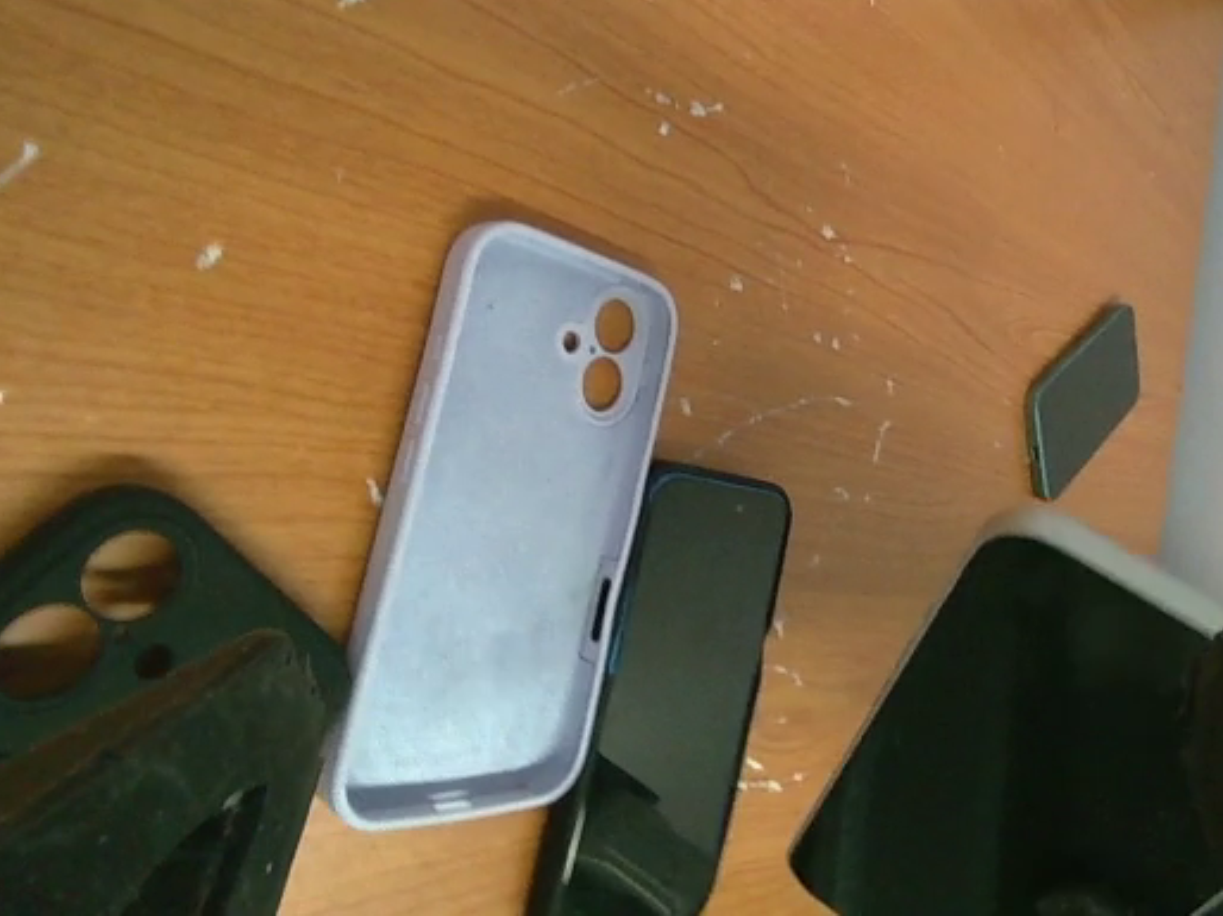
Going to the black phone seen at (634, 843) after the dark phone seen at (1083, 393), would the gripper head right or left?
left
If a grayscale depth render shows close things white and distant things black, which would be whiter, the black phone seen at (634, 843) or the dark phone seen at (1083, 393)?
the black phone
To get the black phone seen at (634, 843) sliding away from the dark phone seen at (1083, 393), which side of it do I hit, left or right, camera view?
right
